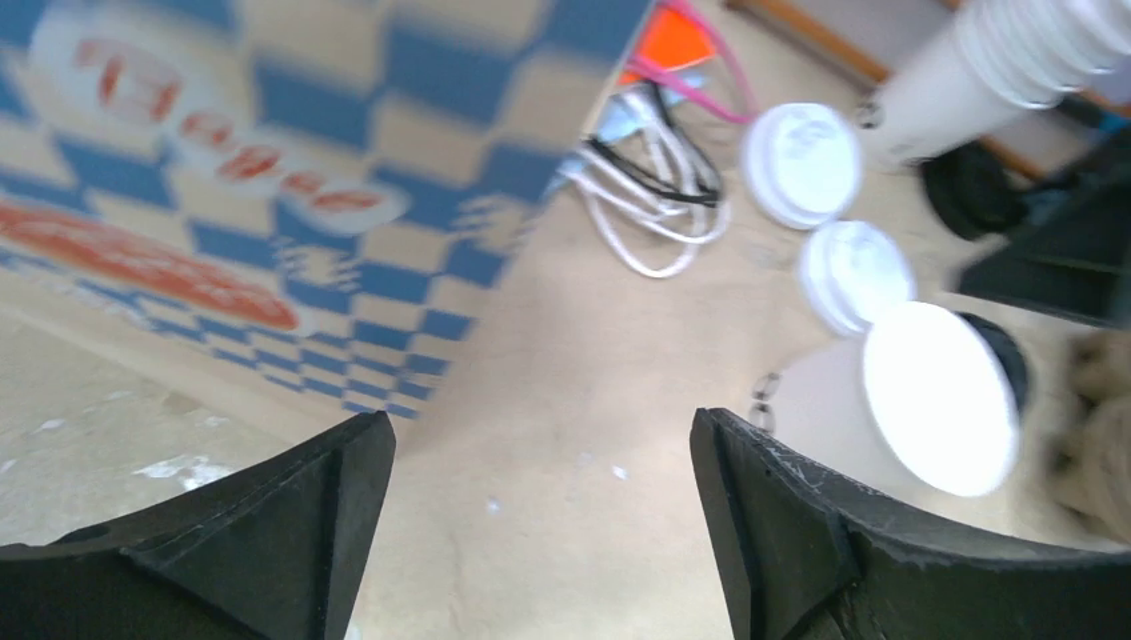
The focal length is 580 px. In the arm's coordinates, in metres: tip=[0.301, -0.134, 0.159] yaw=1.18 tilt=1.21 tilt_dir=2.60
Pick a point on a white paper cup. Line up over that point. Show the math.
White paper cup: pixel (936, 106)
Going straight down, the gripper lands at: (447, 475)
Offset right in the picture ~ 0.296 m
Offset up in the picture ~ 0.244 m
Picture right, in the arm's axes = (cos(yaw), sin(yaw)) = (cos(1.18), sin(1.18)) = (0.381, 0.925)
Picture up, in the arm's axes = (-sin(yaw), cos(yaw)) = (-0.925, 0.381)
Move = offset right * picture right + offset up * picture up = 0.296 * (0.381, 0.925) + 0.244 * (-0.925, 0.381) = (-0.113, 0.367) m
Target = tip + move = (0.301, -0.134) + (-0.113, 0.367) = (0.188, 0.233) m
Distance to move = sqrt((-0.113)**2 + 0.367**2) = 0.384 m
Lined up before the move (within 0.02 m)? 0.384 >= 0.02, so no
